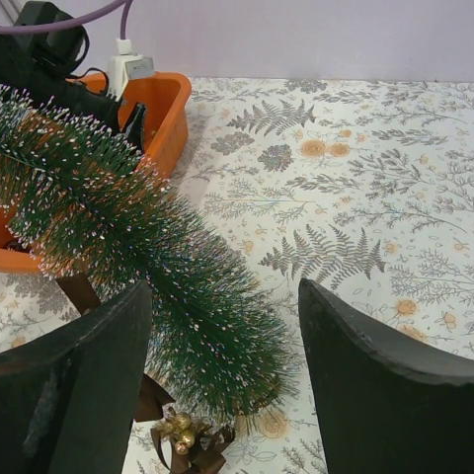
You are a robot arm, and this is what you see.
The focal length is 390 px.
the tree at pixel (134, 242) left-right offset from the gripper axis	54 mm to the left
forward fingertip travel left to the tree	69 mm
